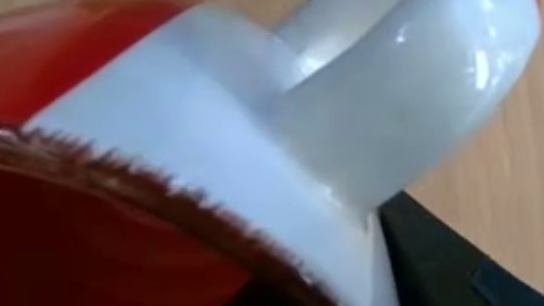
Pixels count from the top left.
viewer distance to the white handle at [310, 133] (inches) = 2.9
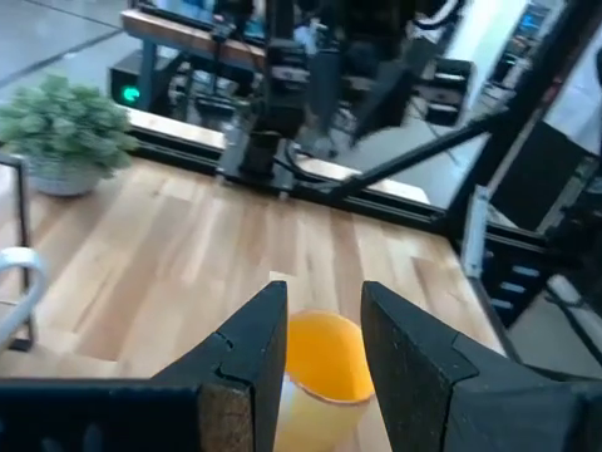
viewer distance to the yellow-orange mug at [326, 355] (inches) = 13.3
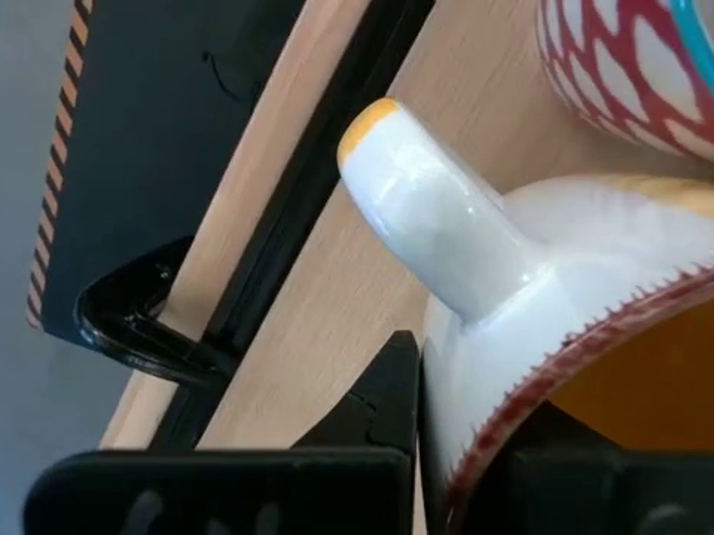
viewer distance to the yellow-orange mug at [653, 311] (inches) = 2.2
